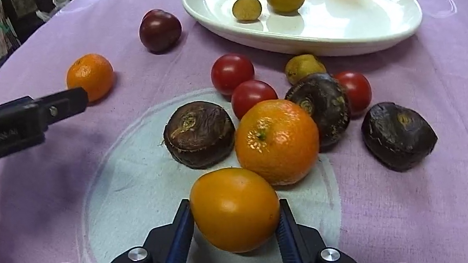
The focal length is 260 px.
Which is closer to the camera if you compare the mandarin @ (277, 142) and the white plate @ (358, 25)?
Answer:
mandarin
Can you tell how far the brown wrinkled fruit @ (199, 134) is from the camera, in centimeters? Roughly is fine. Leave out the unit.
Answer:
14
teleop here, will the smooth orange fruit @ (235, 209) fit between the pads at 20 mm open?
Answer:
No
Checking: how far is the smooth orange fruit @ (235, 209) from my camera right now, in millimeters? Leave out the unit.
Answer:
97
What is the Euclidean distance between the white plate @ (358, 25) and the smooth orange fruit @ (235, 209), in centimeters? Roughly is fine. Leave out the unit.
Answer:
22
